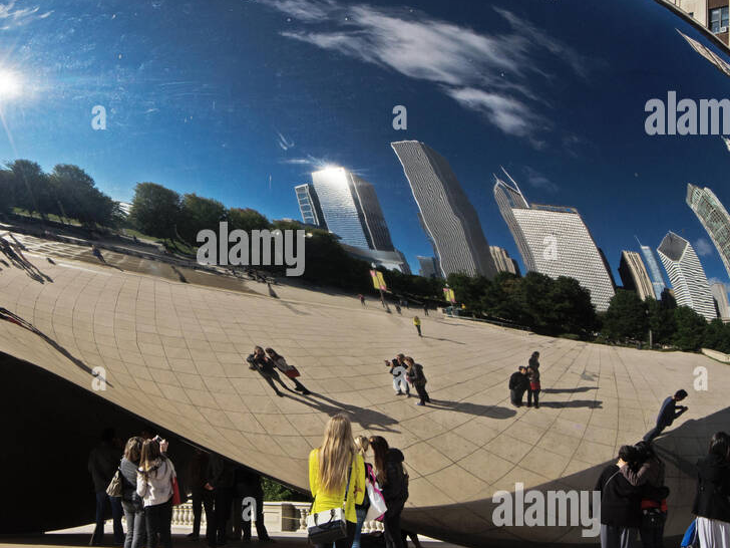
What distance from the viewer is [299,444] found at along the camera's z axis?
47.7 feet

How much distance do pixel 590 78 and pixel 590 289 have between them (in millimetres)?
1930

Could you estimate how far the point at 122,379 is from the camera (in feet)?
48.5

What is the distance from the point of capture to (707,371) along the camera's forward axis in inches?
569

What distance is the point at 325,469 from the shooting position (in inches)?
437

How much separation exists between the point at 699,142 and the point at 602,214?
4.54 feet

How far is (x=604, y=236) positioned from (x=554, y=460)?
208 cm

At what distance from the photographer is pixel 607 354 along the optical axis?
1414cm

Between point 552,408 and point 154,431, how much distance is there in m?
4.91

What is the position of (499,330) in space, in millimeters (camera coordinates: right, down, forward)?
(1146, 483, 13876)

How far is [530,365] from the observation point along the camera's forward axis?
14056mm

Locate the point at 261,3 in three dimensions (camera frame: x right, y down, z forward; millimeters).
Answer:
(-937, -2441, 14599)

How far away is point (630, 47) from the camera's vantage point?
14.9 metres

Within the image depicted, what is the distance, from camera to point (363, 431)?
14275mm

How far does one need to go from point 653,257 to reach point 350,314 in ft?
8.71

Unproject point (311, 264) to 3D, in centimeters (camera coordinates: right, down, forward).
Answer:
(-46, -8, 1379)

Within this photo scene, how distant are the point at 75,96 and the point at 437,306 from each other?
12.4 feet

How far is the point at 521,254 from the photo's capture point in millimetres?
13780
